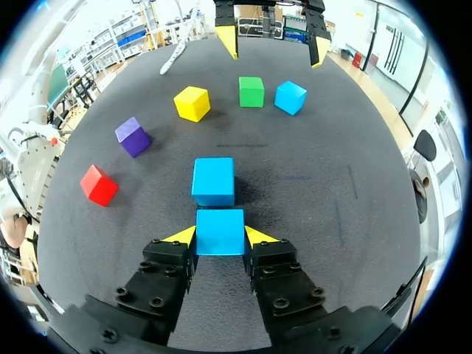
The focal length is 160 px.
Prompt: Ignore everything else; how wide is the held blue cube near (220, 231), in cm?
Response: 3.1 cm

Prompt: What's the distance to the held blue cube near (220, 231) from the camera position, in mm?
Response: 91 mm

